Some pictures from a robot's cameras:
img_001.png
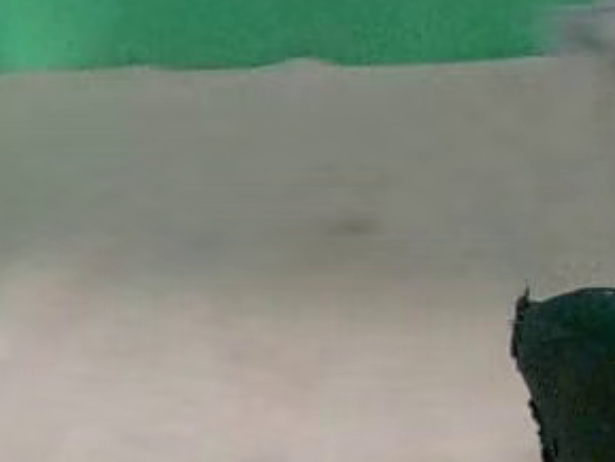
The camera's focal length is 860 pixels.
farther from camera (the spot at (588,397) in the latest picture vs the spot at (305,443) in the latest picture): the spot at (305,443) in the latest picture
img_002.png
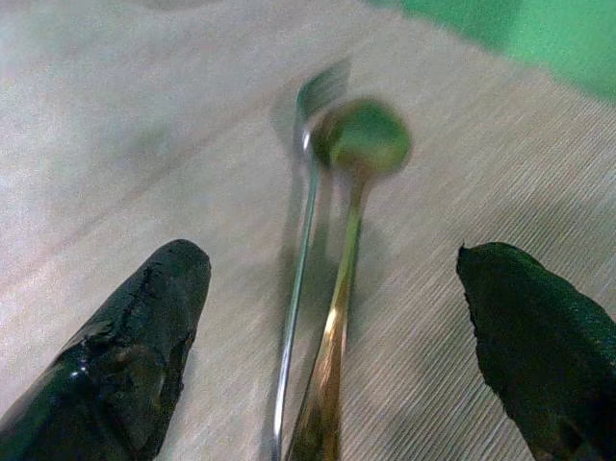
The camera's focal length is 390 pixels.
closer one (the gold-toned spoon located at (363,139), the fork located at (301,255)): the fork
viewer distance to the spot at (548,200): 17 cm
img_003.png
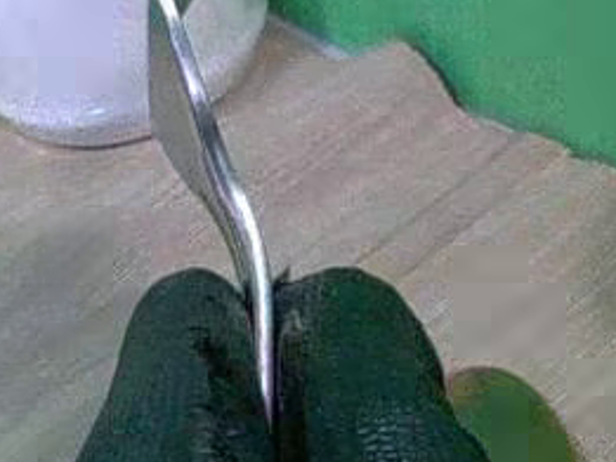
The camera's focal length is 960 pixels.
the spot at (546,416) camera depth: 24 cm
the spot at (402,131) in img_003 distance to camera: 31 cm
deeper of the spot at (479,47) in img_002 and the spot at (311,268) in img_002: the spot at (479,47) in img_002
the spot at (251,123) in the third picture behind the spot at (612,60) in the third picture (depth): 8 cm
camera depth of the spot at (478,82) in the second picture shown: 20 cm
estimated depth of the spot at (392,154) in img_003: 30 cm
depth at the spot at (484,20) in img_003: 27 cm
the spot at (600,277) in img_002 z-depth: 15 cm
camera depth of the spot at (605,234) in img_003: 27 cm
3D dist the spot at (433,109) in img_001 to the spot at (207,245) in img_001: 15 cm
